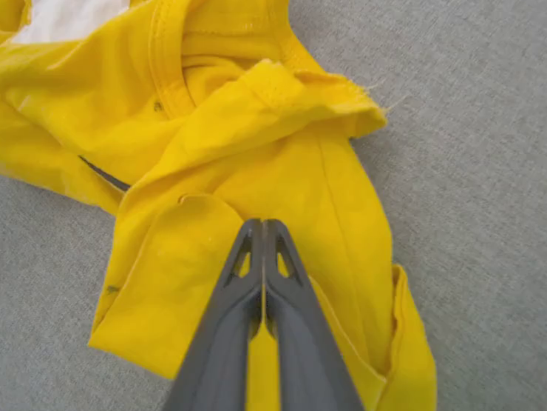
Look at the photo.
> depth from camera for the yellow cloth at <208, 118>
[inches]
roughly 4.5 inches
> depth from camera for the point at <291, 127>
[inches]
roughly 4.5 inches
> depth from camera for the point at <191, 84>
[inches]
roughly 5.8 inches
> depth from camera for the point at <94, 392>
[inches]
roughly 6.0 inches
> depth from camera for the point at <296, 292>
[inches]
roughly 3.1 inches
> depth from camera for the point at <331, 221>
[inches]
roughly 4.6 inches
